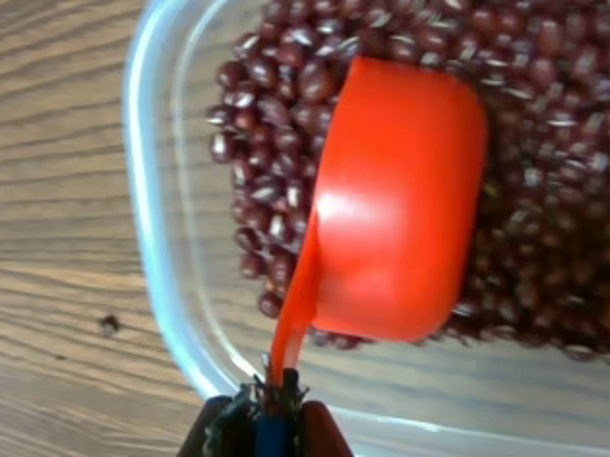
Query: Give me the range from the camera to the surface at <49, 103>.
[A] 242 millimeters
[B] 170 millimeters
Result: A
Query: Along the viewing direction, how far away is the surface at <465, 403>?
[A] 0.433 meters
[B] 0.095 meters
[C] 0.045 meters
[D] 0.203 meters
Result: D
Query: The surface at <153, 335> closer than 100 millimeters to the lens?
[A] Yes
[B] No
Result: B
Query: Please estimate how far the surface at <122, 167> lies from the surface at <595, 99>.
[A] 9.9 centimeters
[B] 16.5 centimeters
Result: B
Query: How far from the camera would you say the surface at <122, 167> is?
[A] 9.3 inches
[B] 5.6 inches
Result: A
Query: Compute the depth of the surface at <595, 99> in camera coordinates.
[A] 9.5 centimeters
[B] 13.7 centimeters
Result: B
